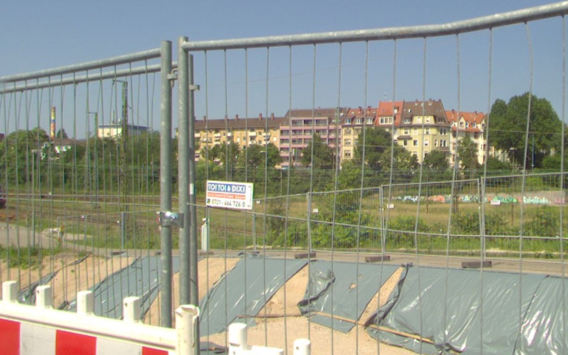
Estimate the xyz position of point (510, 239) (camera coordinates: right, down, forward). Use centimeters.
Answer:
(753, 198, 1840)

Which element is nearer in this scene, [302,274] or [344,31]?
[344,31]

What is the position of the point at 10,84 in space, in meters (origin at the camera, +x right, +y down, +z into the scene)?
(-1.39, -0.46, 3.16)

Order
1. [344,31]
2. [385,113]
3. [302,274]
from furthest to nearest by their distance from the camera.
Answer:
[302,274]
[344,31]
[385,113]

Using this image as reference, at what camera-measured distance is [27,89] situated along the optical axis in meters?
2.95

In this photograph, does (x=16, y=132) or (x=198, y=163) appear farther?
(x=16, y=132)

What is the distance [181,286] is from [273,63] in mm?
18914

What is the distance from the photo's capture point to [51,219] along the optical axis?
227 feet

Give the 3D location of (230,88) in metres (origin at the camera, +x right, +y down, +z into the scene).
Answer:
(-0.19, -0.32, 2.17)

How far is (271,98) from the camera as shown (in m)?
2.04

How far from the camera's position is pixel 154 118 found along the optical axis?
275 centimetres

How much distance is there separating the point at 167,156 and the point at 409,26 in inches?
57.4

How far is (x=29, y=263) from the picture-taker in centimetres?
2818

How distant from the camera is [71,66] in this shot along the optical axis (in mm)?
2711

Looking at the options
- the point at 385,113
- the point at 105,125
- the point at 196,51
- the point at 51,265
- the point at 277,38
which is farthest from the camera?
the point at 51,265

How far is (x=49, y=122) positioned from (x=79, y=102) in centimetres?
16

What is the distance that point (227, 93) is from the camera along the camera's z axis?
2104mm

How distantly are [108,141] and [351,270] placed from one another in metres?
12.2

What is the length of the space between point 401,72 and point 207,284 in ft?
59.8

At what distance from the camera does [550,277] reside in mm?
10441

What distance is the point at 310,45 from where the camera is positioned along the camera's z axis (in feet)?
5.95

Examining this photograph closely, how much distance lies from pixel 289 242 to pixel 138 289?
773cm

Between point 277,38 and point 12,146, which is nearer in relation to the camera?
point 277,38
